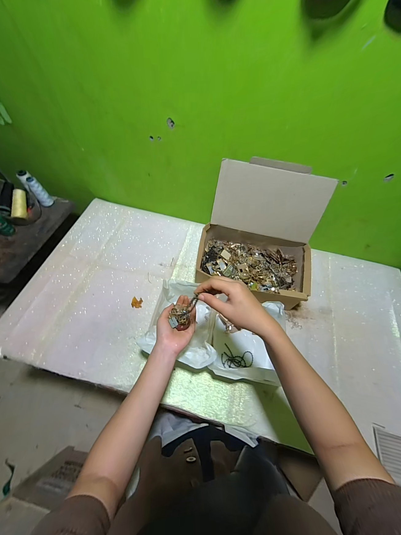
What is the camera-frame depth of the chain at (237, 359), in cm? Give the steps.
Opposite edges: (221, 356), (253, 356)
Real size across the view ≈ 8.9 cm
Size in pixels = 253 - 221 = 32 px
Focal length ≈ 200 px
Distance = focal length · real size / size in pixels = 200 · 8.9 / 32 = 55.6 cm
